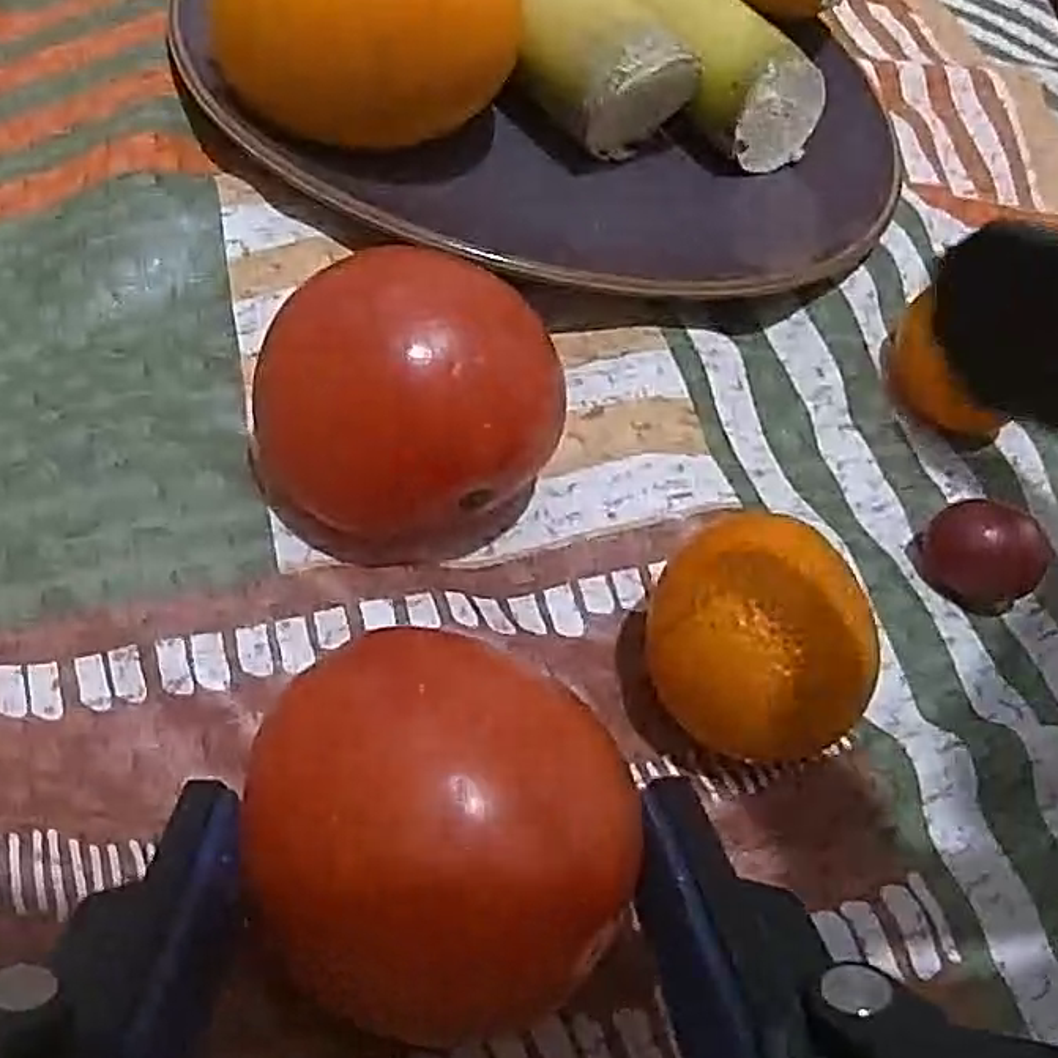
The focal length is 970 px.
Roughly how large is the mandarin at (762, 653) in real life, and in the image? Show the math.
Actual size ≈ 3.8 cm
Endpoints: (742, 511), (779, 767)
Size in pixels = sqrt((779 - 742)^2 + (767 - 511)^2) = 259 px
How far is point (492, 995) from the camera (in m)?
0.094
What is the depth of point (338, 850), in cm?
9.5
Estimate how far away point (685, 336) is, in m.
0.190
